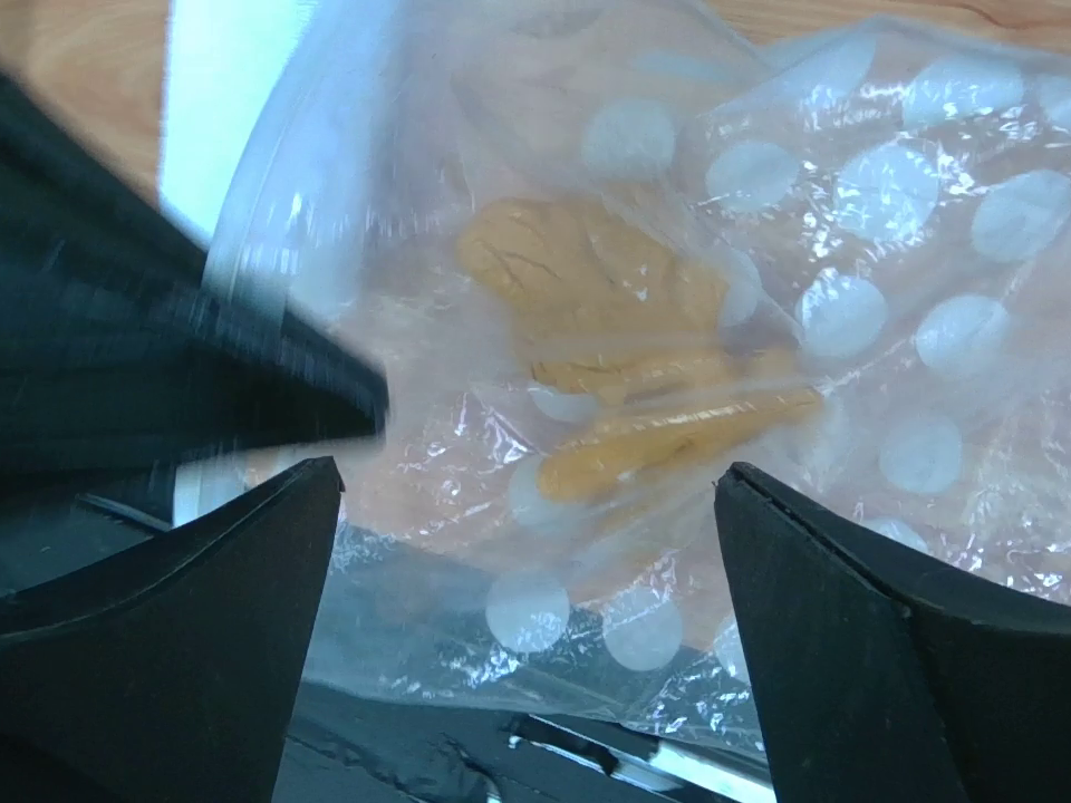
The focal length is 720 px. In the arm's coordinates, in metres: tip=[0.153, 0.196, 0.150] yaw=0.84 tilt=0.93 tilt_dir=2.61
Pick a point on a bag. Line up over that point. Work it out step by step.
Bag: at (894, 336)
Spot straight below the gripper: (618, 449)
Error right in the image ≈ 0.100 m
Error up in the image ≈ 0.041 m
Image right, in the arm's axes = (cos(yaw), sin(yaw)) = (cos(0.84), sin(0.84)) = (0.667, 0.745)
Image up, in the arm's axes = (-sin(yaw), cos(yaw)) = (-0.745, 0.667)
Move = error right × image right + error up × image up = 0.100 × (0.667, 0.745) + 0.041 × (-0.745, 0.667) = (0.036, 0.102) m
New position = tip + move = (0.153, 0.196) + (0.036, 0.102) = (0.189, 0.298) m
Distance to move = √(0.036² + 0.102²) = 0.108 m
Lined up to begin with (within 0.02 m)? 0.108 ≥ 0.02, so no
